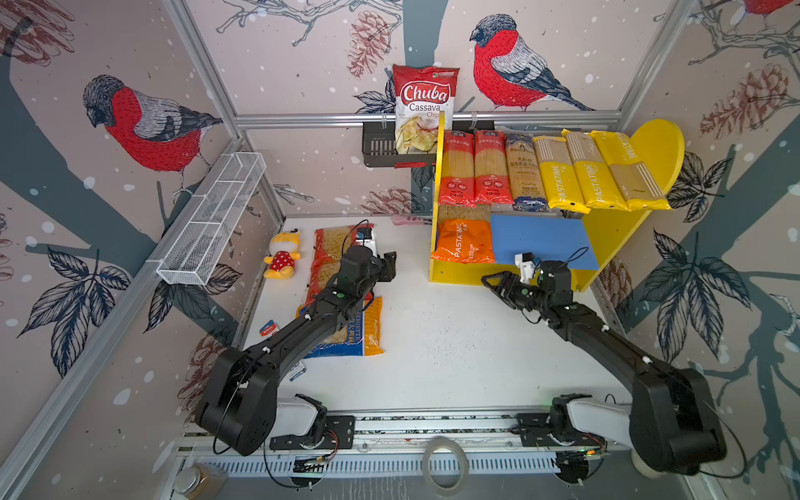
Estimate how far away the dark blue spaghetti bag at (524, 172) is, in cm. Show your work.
True size ≈ 8.5 cm
Edge pixels: (508, 174), (541, 169)
Size in pixels = sqrt((541 - 508)^2 + (174 - 169)^2) = 33 px
Focal length ≈ 300 px
Depth = focal length * true size / size in pixels = 300 * 8.5 / 33 = 77.3 cm
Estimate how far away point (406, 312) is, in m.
0.97
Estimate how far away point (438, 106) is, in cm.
85.2
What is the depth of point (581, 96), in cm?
90.9
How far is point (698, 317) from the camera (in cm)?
71.1
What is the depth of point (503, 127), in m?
1.00
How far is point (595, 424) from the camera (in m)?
0.57
